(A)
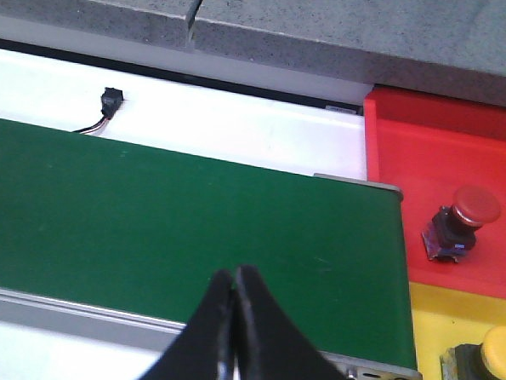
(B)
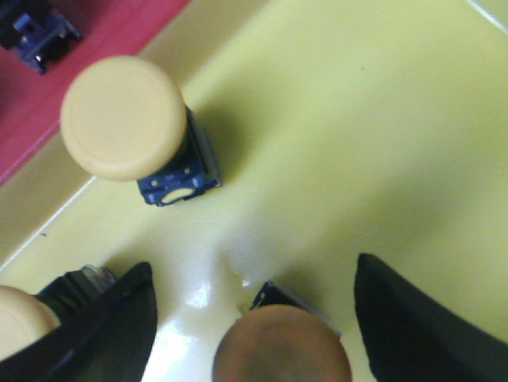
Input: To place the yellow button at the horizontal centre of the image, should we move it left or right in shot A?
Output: Left
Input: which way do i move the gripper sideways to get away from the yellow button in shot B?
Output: Right
